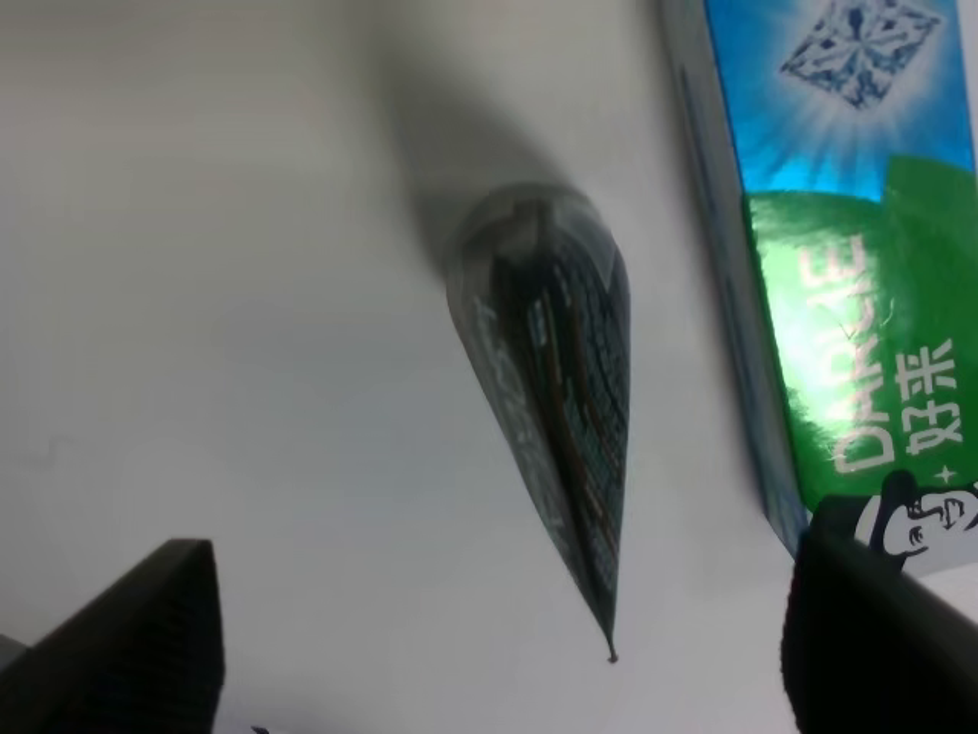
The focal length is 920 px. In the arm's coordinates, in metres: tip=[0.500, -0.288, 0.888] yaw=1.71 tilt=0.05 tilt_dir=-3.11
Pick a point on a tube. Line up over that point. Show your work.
Tube: pixel (558, 384)
Spot straight below the gripper: (509, 448)
Error right in the image: about 0.009 m
Error up in the image: about 0.013 m
Image right, in the arm's axes = (cos(yaw), sin(yaw)) = (cos(1.71), sin(1.71)) = (-0.139, 0.990)
Image up, in the arm's axes = (-sin(yaw), cos(yaw)) = (-0.990, -0.139)
Move = error right * image right + error up * image up = 0.009 * (-0.139, 0.990) + 0.013 * (-0.990, -0.139) = (-0.014, 0.007) m
Goal = tip + move = (0.500, -0.288) + (-0.014, 0.007) = (0.486, -0.281) m
Length of the move = sqrt((-0.014)^2 + 0.007^2) = 0.016 m
Already lined up (within 0.02 m)? 0.016 < 0.02, so yes
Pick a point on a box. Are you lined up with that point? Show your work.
Box: pixel (825, 230)
Spot straight below the gripper: (509, 448)
Error right in the image: about 0.078 m
Error up in the image: about 0.025 m
Image right, in the arm's axes = (cos(yaw), sin(yaw)) = (cos(1.71), sin(1.71)) = (-0.139, 0.990)
Image up, in the arm's axes = (-sin(yaw), cos(yaw)) = (-0.990, -0.139)
Move = error right * image right + error up * image up = 0.078 * (-0.139, 0.990) + 0.025 * (-0.990, -0.139) = (-0.036, 0.074) m
Goal = tip + move = (0.500, -0.288) + (-0.036, 0.074) = (0.464, -0.214) m
Length of the move = sqrt((-0.036)^2 + 0.074^2) = 0.082 m
Lined up (within 0.02 m)? 0.082 >= 0.02, so no
